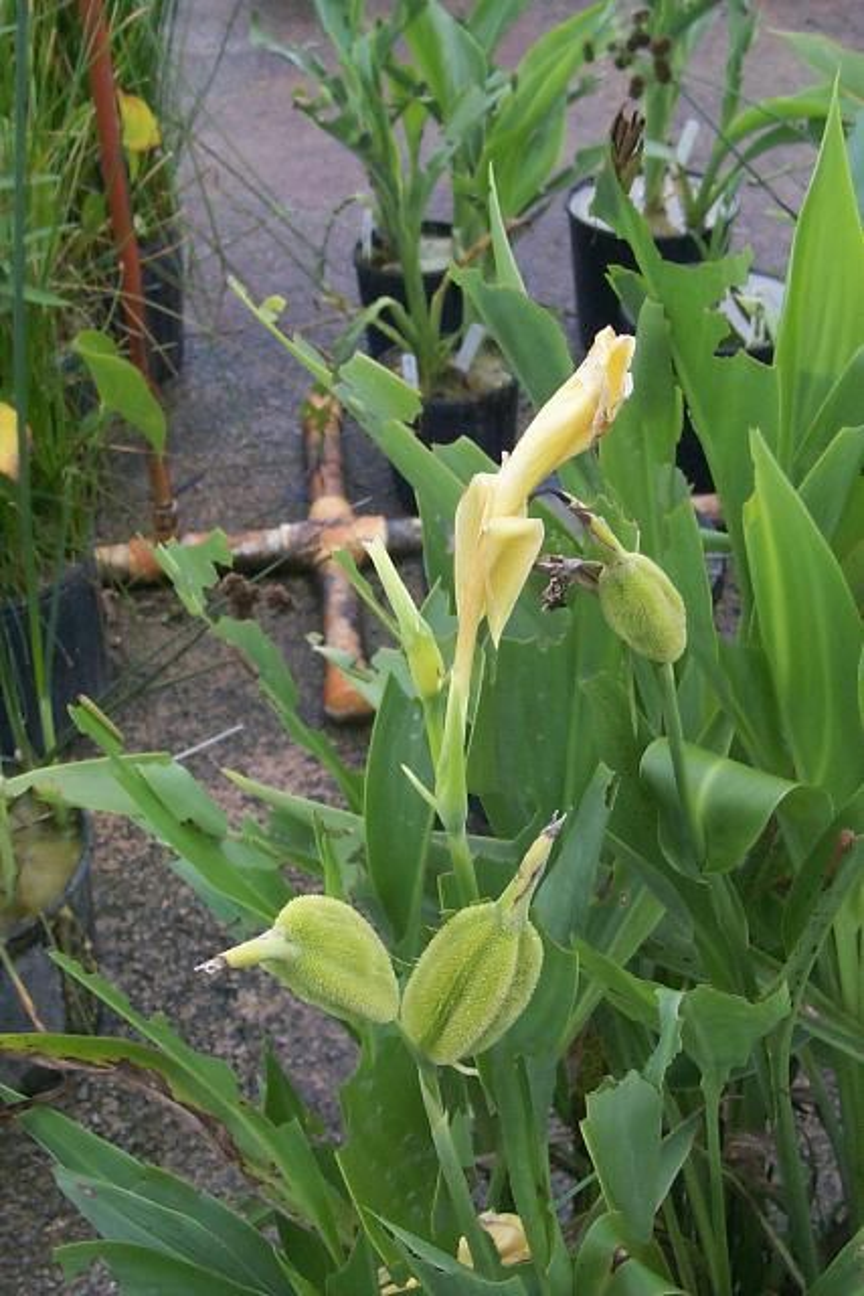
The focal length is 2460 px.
Estimate which is larger: the yellow canna flower at pixel (510, 491) or the yellow flower petal at pixel (569, 418).

The yellow canna flower

Give me the longest visible dimension of the unripe seed pod at pixel (478, 970). Roughly is fine. Don't use digits.

Six centimetres

For a 1 centimetre opening, is the unripe seed pod at pixel (478, 970) narrow enough?

No

In this image, which is closer: the plant stem at pixel (792, 1155) or the black plastic nursery pot at pixel (731, 349)?

The plant stem

